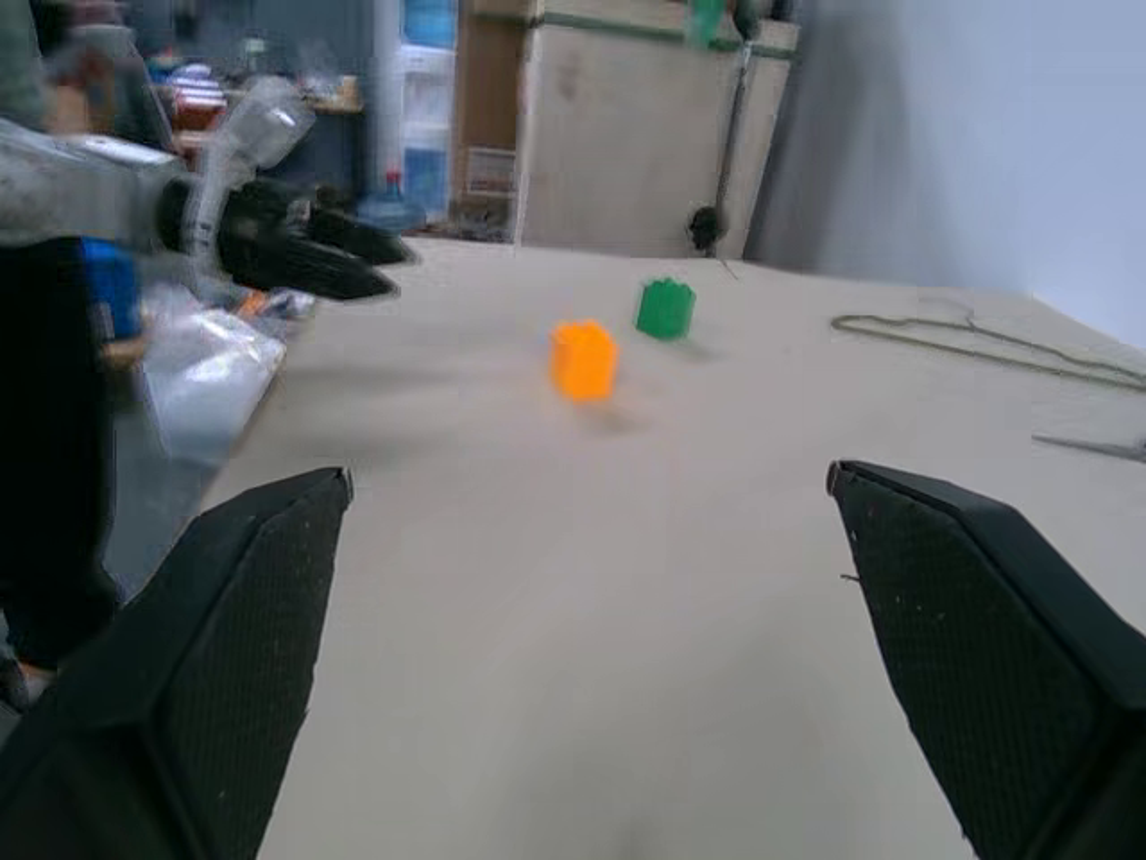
Does a 0.022 metres opening suffice to grasp the green cube near (x=667, y=303) across its width? Return a boolean.
False
